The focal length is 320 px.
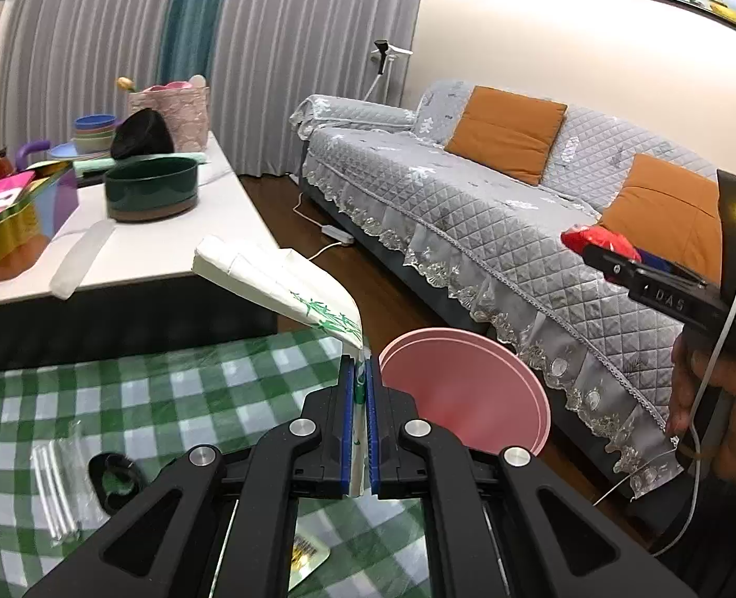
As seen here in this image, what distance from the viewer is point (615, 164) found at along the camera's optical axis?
34.26 inches

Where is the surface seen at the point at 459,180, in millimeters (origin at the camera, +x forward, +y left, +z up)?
(821, -253, 324)

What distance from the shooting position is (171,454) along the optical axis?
21.1 cm

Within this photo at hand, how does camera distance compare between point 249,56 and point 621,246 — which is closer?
point 621,246

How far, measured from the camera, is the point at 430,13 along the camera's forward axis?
1.577 metres

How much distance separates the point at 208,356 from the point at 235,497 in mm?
279

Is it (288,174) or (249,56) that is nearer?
(249,56)

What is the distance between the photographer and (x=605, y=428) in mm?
482

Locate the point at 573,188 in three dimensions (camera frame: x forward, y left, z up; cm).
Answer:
(102.1, -81.2, 42.5)

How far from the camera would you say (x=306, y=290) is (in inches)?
4.68

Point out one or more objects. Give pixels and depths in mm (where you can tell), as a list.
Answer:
- white paper bag [277, 278]: 113 mm
- clear plastic packet [61, 482]
- green checked cloth [152, 393]: 252 mm
- pink bin [471, 393]: 512 mm

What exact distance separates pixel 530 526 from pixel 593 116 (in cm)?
146.4

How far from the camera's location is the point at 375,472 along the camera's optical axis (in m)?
0.070

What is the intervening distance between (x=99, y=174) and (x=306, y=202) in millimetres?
1278

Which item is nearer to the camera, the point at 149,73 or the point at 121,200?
the point at 121,200

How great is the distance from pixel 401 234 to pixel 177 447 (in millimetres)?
861

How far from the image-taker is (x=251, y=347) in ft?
1.091

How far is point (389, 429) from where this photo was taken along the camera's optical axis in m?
0.084
